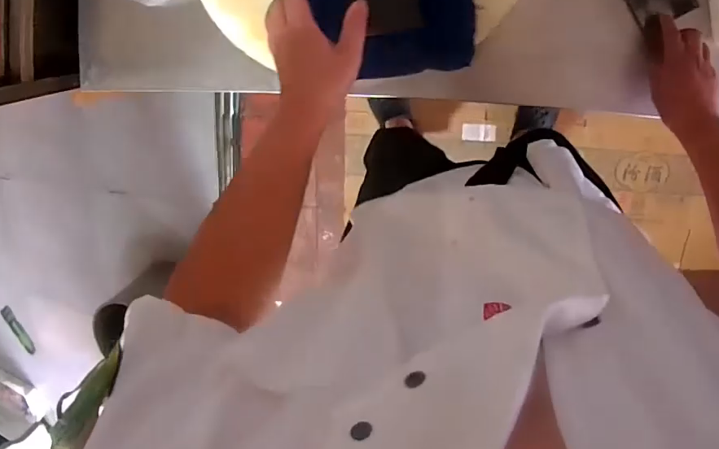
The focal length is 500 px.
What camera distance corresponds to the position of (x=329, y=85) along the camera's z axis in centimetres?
47.1

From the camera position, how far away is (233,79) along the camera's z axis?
72.4cm

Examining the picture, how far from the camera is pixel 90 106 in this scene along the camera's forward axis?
1571 millimetres

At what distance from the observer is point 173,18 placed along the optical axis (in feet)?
2.283
